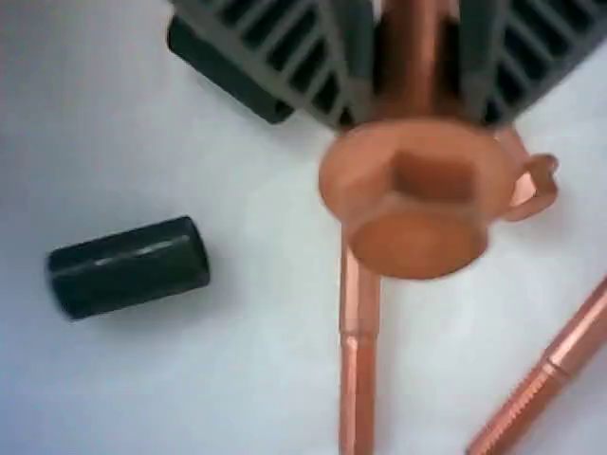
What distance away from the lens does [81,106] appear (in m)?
0.22

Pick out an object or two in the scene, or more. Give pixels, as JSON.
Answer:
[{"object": "copper bolt", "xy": [408, 203]}]

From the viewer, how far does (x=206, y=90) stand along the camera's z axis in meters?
0.22

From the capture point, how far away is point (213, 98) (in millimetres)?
225

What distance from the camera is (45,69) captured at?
0.22m

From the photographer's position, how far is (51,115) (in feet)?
0.73

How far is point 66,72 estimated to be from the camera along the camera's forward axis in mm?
220

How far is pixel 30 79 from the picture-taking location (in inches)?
8.66
